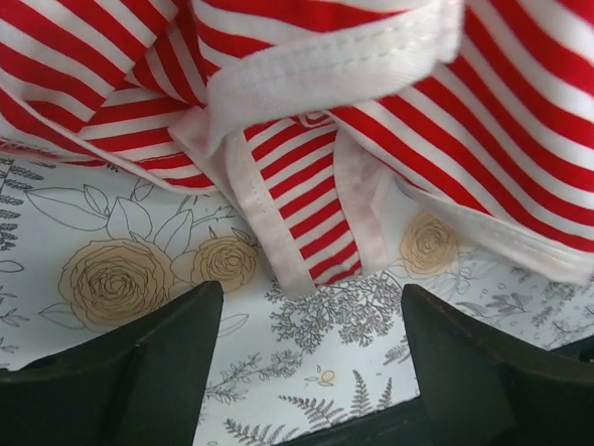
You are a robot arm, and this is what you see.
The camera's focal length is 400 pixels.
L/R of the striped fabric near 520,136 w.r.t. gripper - right
